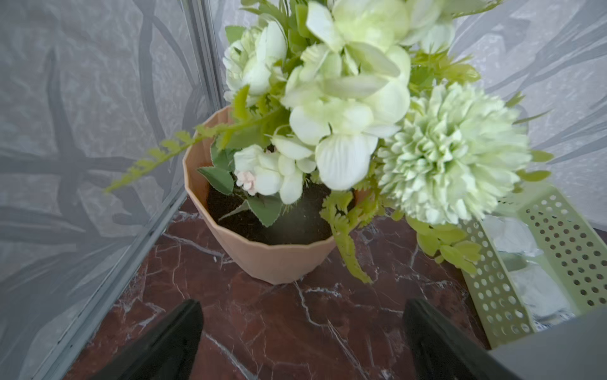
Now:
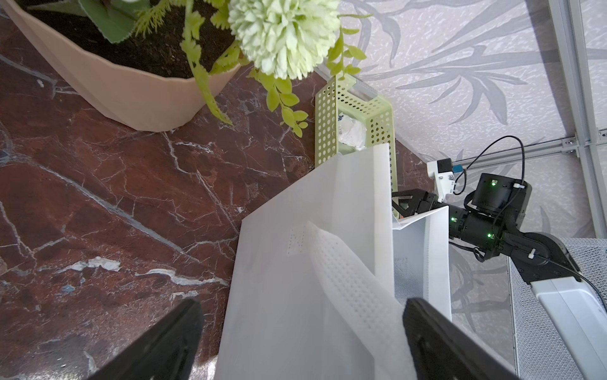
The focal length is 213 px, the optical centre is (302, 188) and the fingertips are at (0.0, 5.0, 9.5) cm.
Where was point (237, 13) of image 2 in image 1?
[391, 176]
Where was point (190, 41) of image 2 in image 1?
[335, 214]
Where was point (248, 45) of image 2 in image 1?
[408, 201]
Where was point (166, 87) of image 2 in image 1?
[307, 251]
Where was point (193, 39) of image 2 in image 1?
[338, 211]
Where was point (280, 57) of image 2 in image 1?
[456, 203]
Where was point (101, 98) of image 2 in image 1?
[252, 267]
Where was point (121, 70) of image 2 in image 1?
[275, 248]
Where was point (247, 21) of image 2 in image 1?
[405, 179]
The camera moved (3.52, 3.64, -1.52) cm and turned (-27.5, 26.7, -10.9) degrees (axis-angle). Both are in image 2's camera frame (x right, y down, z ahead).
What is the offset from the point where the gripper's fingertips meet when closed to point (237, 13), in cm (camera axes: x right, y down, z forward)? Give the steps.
In image 1: (391, 176)
Lens distortion: small
Corrected for the turn = (391, 176) rotated by (27.5, -26.7, 10.9) degrees = (301, 76)
Disparity in x = 301 − 237 = 64 px
Pixels from centre = 301 − 302 = -1 px
Depth = (focal length × move right − pixels from centre × move ahead) ÷ disparity = (213 × 3.52 − (-1) × (-1.52)) ÷ 64 = (749.76 − 1.52) ÷ 64 = 748.24 ÷ 64 = 11.7 cm
Right of the camera ≈ -3.6 cm
Down from the camera ≈ -9.0 cm
Offset = (right, down, depth) − fingertips = (-3.6, -9.0, 11.7) − (0.0, 5.0, 9.5) = (-3.6, -14.0, 2.2) cm
Between the fingers? no
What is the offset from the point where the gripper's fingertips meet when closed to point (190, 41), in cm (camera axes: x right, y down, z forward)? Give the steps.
In image 1: (335, 214)
Lens distortion: small, but non-square pixels can throw off triangulation
Depth ≈ 12.6 cm
Right of the camera ≈ -6.6 cm
Down from the camera ≈ -8.2 cm
Offset = (right, down, depth) − fingertips = (-6.6, -8.2, 12.6) − (0.0, 5.0, 9.5) = (-6.6, -13.2, 3.1) cm
Between the fingers? no
